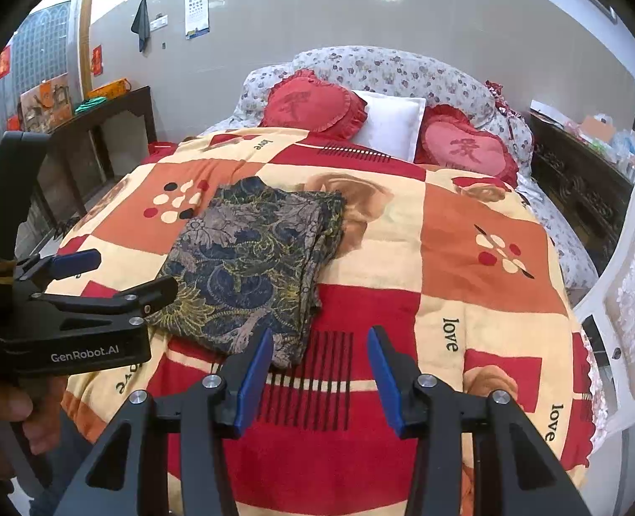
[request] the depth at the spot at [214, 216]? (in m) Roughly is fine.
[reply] 0.38 m
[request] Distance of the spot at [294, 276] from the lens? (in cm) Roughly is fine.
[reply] 29 cm
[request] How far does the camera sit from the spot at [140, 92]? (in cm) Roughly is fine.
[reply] 121 cm
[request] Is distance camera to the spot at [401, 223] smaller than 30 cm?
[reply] Nope
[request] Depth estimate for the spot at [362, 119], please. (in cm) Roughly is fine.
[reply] 77 cm
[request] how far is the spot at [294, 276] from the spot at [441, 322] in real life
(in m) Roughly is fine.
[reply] 0.20 m
